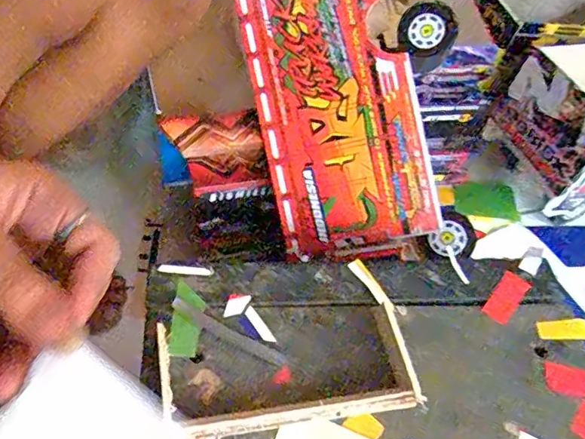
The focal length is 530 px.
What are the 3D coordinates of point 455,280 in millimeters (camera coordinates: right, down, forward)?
(111, 42, 369)

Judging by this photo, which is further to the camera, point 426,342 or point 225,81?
point 225,81

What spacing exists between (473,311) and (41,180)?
274mm

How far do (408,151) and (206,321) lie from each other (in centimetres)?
23.0

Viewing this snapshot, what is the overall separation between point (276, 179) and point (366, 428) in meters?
0.239

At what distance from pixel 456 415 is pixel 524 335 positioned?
0.245 feet

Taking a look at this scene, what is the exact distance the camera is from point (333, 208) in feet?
1.532

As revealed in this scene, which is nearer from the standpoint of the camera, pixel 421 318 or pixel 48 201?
pixel 48 201

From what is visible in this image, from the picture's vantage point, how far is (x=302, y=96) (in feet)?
1.510

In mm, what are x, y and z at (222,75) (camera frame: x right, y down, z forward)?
(-64, -130, 471)

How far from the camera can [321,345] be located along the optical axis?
32.9 centimetres

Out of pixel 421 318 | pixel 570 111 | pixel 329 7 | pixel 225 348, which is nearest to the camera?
pixel 225 348

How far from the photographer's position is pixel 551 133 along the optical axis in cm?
56.4

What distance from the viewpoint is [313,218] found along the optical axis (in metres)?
0.473

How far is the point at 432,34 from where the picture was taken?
17.73 inches

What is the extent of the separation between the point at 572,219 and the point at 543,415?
1.344ft

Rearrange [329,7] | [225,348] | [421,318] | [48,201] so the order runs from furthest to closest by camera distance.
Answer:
[329,7]
[421,318]
[225,348]
[48,201]

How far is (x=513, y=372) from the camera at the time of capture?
334 mm

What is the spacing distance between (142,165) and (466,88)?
357 mm

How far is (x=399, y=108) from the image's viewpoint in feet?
1.470

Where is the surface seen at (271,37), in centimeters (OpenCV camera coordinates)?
(-1.9, -16.0, 45.7)

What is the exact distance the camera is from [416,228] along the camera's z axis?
0.456 metres

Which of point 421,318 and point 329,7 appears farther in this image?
point 329,7
